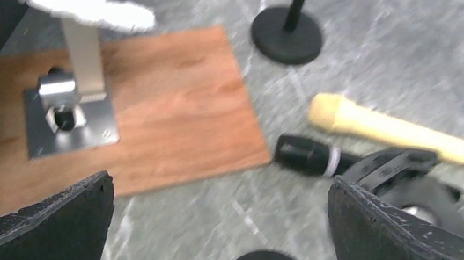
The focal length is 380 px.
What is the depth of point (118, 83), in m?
0.484
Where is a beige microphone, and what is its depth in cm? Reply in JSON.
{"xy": [336, 116], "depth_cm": 46.6}
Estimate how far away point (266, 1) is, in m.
0.605
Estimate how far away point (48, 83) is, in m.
0.391
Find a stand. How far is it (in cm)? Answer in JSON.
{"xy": [287, 32], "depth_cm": 55.9}
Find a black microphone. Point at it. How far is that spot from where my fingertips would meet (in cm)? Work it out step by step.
Where the fingertips would meet: pixel (220, 181), depth ≈ 14.9 cm
Black microphone: pixel (305, 155), depth ≈ 44.1 cm
Ahead = object depth - fingertip depth = 44.1 - 14.9 = 29.2 cm
Right of the fingertips ≈ 8.7 cm
Down from the fingertips ≈ 0.5 cm
Distance = √(ahead² + right² + down²) = √(29.2² + 8.7² + 0.5²) = 30.5 cm
